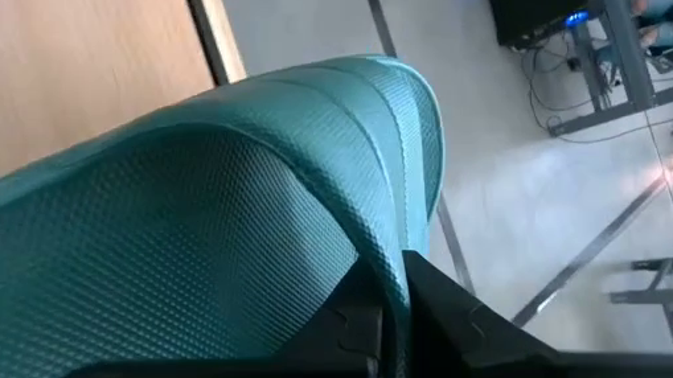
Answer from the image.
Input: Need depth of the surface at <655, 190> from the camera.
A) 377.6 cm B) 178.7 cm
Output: A)
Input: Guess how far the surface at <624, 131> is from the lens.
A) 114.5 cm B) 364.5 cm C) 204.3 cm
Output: B)
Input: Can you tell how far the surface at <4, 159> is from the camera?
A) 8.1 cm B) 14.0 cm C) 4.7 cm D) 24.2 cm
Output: B)
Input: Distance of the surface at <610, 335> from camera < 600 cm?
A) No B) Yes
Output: B)
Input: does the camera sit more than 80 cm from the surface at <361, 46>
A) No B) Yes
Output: B)
